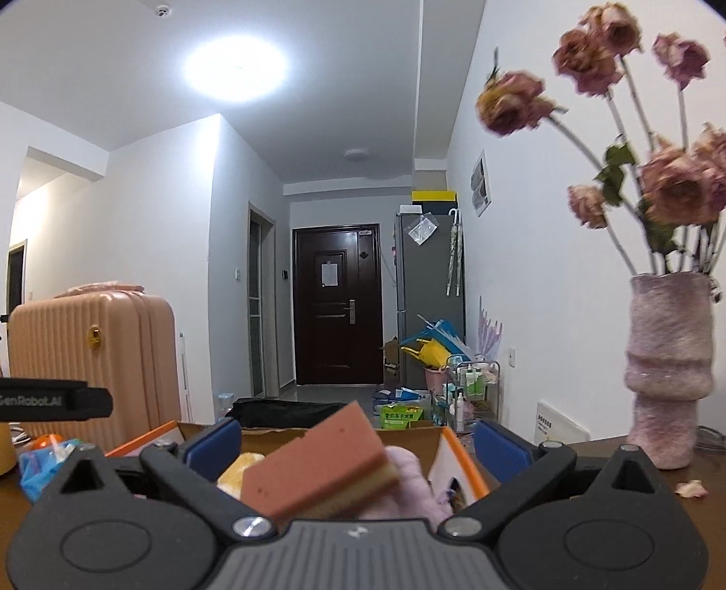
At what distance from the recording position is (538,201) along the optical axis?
1.252 m

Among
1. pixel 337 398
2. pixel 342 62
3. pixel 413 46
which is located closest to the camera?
pixel 413 46

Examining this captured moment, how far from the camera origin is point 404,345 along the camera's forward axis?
2802mm

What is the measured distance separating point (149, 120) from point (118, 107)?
14.36 inches

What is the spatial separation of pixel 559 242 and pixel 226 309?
8.552ft

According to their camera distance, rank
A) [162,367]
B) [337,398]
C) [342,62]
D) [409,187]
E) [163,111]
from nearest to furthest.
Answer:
[162,367]
[342,62]
[163,111]
[337,398]
[409,187]

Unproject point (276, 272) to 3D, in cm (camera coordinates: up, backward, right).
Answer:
(27.9, -418.6, -102.0)

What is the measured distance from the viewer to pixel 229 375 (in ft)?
9.487

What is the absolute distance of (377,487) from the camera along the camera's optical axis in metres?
0.174

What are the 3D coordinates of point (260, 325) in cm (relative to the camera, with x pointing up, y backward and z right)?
(-32.3, -385.5, -113.4)

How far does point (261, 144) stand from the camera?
3.422 m

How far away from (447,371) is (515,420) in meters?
0.681

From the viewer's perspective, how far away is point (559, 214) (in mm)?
1079

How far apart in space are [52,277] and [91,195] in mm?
965

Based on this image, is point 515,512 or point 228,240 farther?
point 228,240

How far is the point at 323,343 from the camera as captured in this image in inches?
185.52

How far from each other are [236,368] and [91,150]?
2.672 meters

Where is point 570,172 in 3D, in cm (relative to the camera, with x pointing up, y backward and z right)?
(40.6, -95.5, 65.2)

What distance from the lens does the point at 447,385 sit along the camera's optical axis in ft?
7.096

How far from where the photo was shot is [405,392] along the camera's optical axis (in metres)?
2.723

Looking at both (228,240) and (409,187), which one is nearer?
(228,240)

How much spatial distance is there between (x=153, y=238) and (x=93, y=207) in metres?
0.985

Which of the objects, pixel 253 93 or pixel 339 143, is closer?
pixel 253 93
